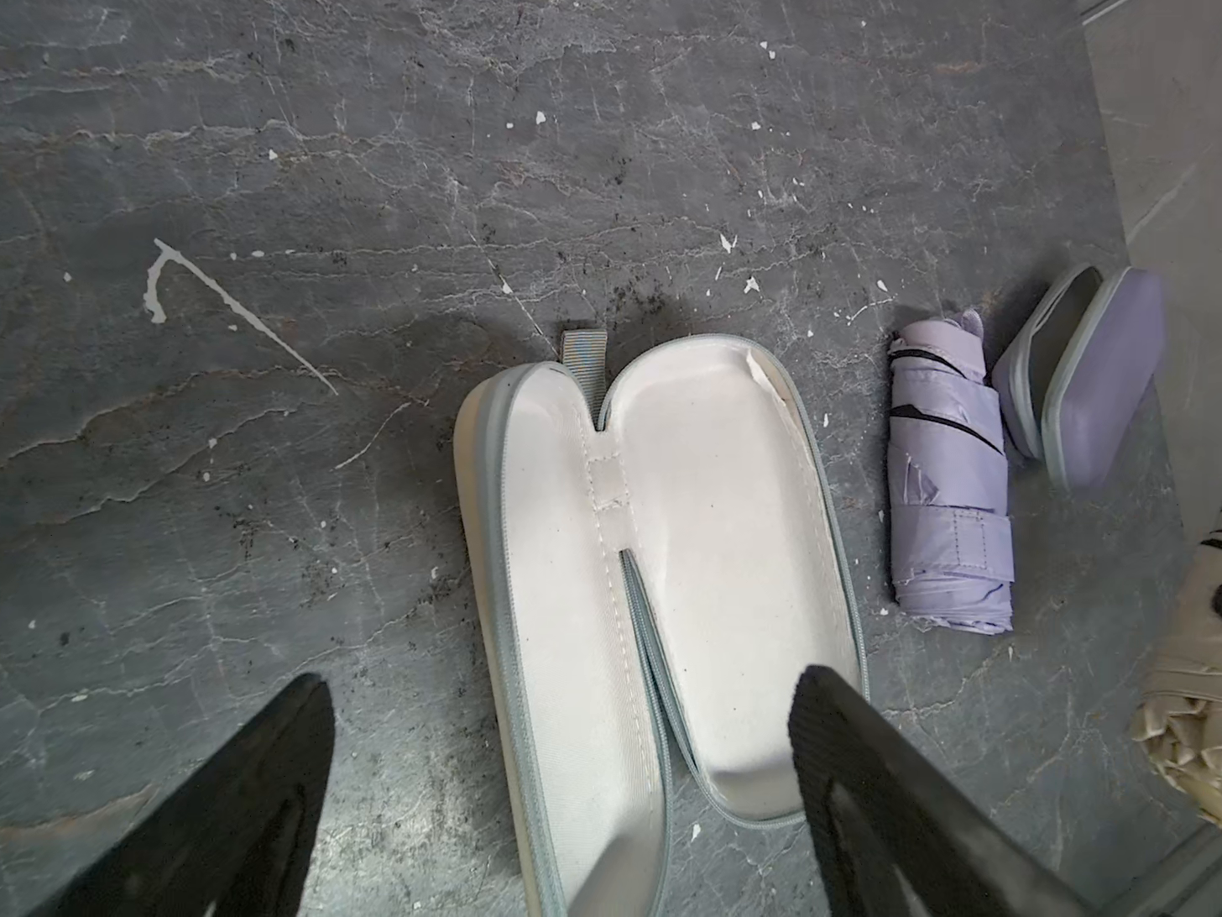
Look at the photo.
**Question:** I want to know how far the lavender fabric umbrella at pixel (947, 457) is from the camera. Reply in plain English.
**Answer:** The lavender fabric umbrella at pixel (947, 457) has a depth from the camera of 0.299 m.

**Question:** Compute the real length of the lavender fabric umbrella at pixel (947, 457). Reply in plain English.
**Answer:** Measured along its longest side, the lavender fabric umbrella at pixel (947, 457) is about 0.160 m.

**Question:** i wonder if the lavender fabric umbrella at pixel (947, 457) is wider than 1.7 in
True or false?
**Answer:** true

